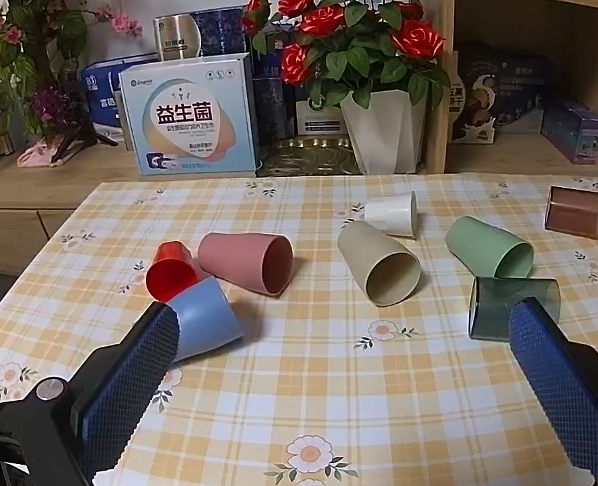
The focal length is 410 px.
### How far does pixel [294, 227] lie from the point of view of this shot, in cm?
60.5 centimetres

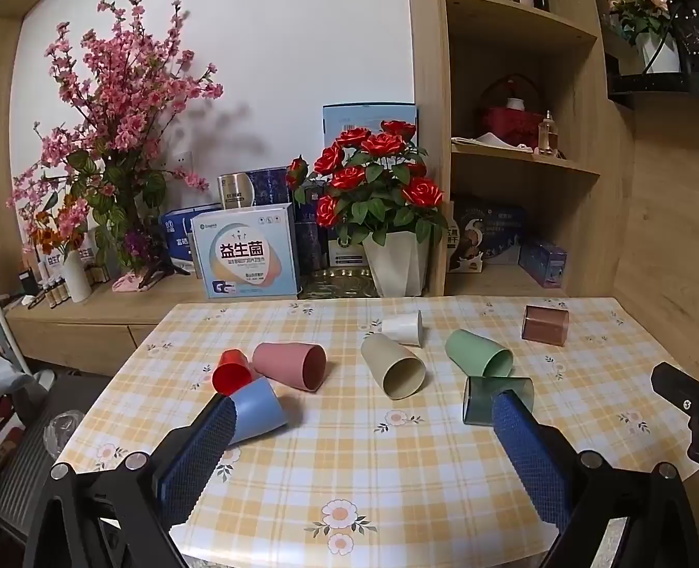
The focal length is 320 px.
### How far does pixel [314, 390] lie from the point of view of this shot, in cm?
46.6 centimetres

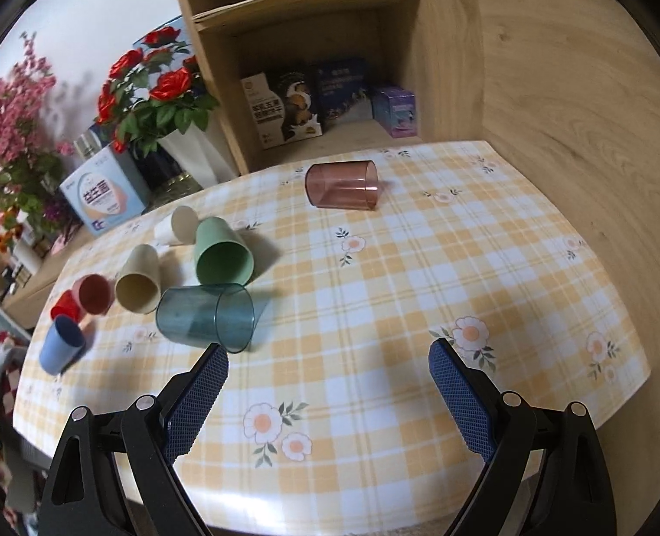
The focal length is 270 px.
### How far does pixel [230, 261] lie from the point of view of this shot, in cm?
33.8 centimetres

